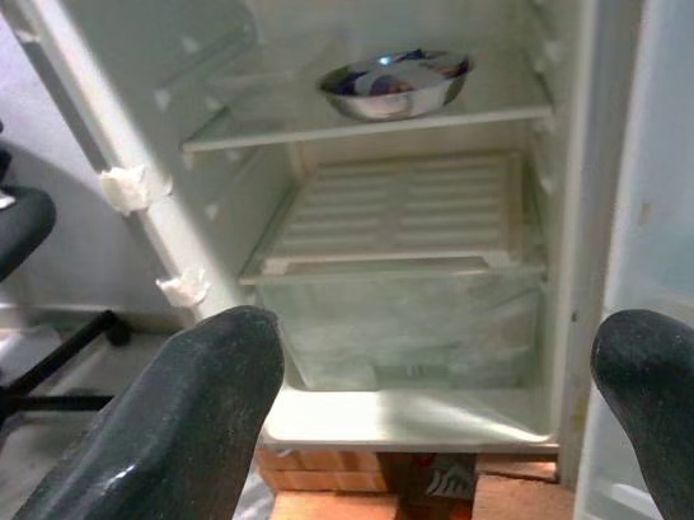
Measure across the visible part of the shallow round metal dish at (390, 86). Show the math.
True size ≈ 13.5 cm
Edges: (326, 97), (466, 75)
Size in the image = √((466 - 326)² + (97 - 75)²) = 142 px
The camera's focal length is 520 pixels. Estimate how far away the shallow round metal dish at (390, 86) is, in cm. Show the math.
Distance from the camera = focal length × true size / size in the image = 520 × 13.5 / 142 = 49.4 cm
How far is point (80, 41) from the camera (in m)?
0.41
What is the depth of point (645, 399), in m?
0.09
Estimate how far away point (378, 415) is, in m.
0.73
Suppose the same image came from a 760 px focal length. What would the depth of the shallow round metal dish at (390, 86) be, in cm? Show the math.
Distance from the camera = focal length × true size / size in the image = 760 × 13.5 / 142 = 72.3 cm
